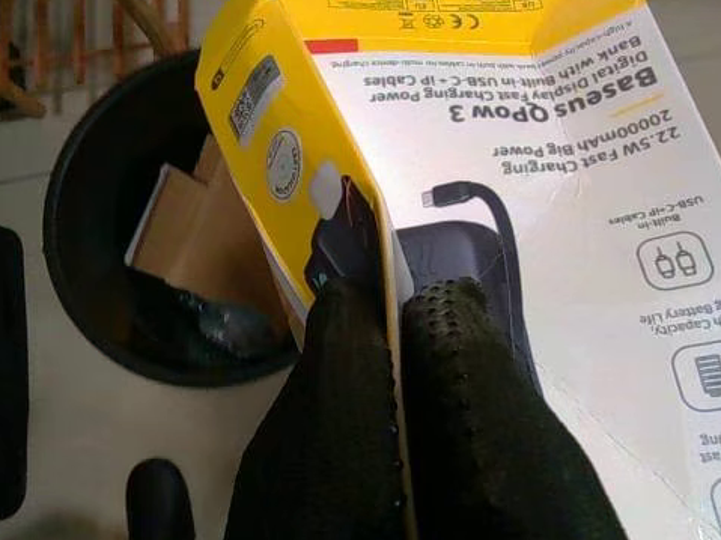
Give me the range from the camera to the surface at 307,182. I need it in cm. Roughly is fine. 11 centimeters
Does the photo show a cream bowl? no
